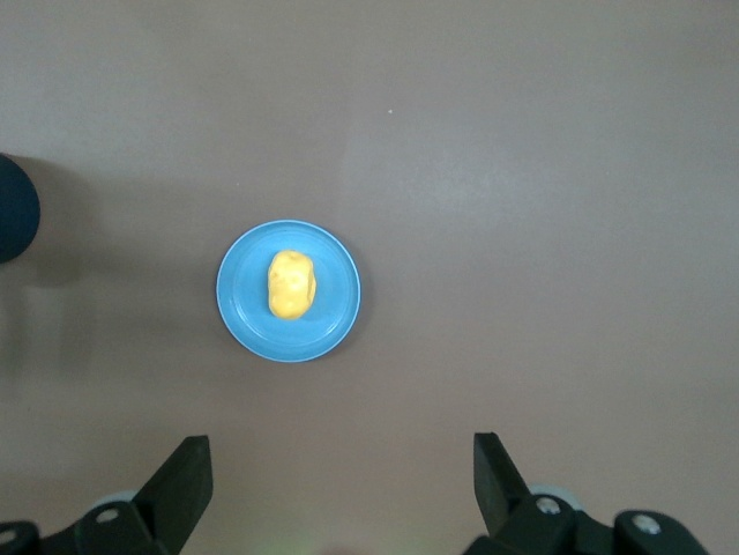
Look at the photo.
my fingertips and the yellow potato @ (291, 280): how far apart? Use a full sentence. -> The distance from the fingertips to the yellow potato @ (291, 280) is 43.6 cm.
